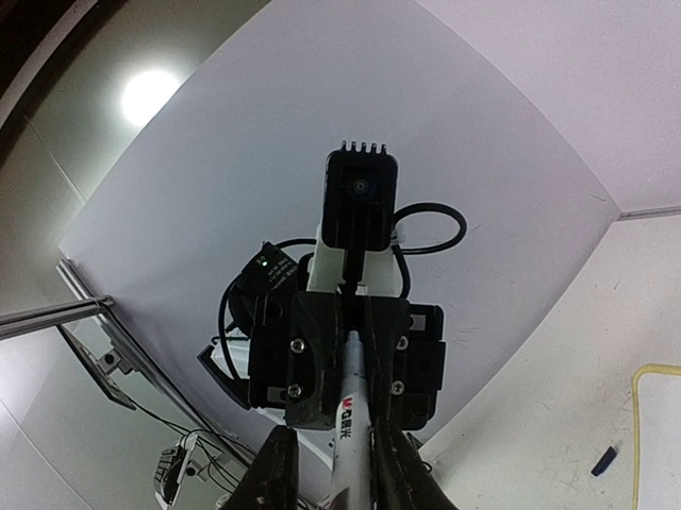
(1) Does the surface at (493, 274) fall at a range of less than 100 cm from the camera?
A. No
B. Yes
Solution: B.
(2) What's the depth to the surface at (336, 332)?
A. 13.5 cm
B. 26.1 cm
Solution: A.
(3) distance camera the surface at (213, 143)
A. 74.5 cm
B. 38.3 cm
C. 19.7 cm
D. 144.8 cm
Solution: A.
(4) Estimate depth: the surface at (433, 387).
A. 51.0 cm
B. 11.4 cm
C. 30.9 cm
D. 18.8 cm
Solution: D.
